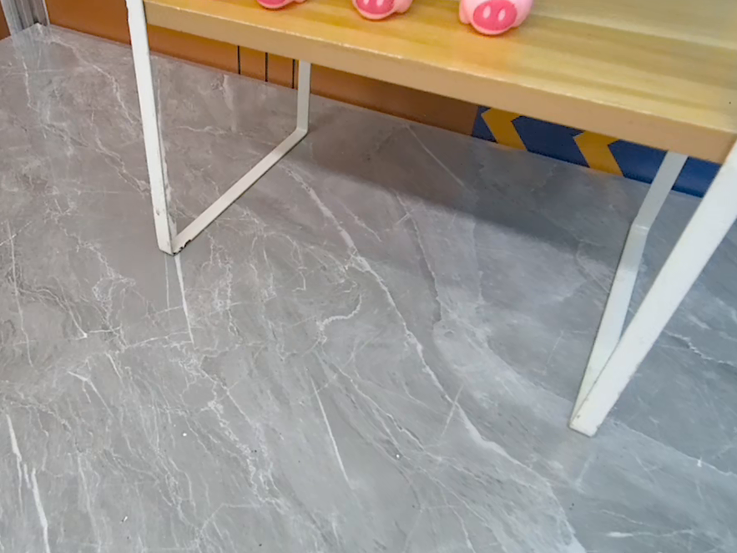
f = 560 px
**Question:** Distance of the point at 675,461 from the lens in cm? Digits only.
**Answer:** 32.9

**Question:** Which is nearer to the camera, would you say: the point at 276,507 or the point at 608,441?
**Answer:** point at 276,507

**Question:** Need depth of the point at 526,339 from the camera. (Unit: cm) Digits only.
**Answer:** 38.0

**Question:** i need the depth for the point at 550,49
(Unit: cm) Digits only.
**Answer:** 27.4

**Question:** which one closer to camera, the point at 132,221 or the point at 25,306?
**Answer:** point at 25,306

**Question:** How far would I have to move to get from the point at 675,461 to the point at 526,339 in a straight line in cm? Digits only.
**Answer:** 9.5

